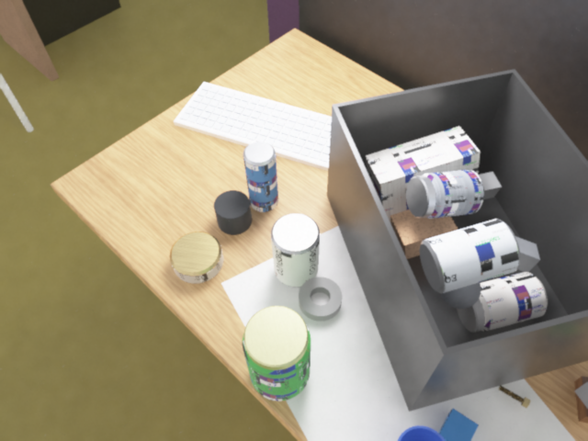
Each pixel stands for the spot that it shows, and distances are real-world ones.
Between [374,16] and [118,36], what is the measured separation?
195.2 cm

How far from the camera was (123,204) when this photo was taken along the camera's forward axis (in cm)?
94.3

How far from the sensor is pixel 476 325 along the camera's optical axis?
74.5 cm

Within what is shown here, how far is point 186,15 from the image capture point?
107.34 inches

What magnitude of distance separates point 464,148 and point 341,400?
0.421 m

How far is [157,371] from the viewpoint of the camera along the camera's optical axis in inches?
63.91

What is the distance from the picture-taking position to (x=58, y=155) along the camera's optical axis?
2160 millimetres

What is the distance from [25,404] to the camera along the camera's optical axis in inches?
61.83

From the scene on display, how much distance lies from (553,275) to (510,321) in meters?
0.130

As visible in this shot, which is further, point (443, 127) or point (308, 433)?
point (443, 127)

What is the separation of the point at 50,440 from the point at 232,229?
3.532 feet

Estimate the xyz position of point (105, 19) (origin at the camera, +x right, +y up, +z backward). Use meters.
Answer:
(-0.996, 1.059, -2.714)

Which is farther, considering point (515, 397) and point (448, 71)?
point (448, 71)

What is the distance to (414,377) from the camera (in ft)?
2.170

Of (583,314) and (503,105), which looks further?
(503,105)

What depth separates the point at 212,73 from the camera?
2448mm

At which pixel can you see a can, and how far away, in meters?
(295, 249), 0.752 meters

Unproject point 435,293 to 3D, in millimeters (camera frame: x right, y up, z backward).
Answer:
(228, -117, -826)
